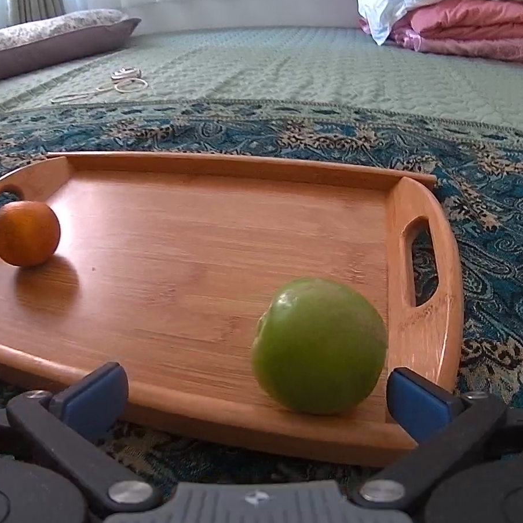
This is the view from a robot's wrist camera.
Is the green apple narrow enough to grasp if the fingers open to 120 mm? Yep.
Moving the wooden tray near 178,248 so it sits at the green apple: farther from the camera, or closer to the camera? Closer.
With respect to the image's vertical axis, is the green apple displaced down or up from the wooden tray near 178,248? Down.
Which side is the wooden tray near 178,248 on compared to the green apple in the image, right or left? Left.
